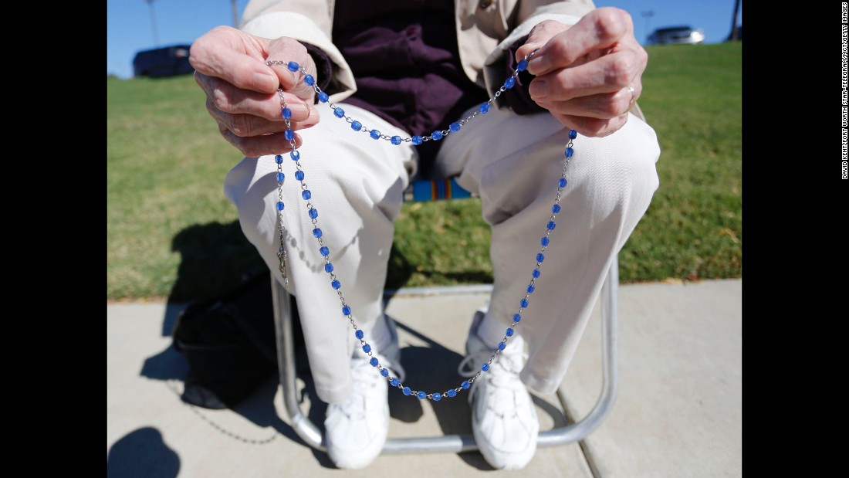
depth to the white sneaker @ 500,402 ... 0.831 m
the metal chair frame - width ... 0.448 m
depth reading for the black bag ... 0.896 m
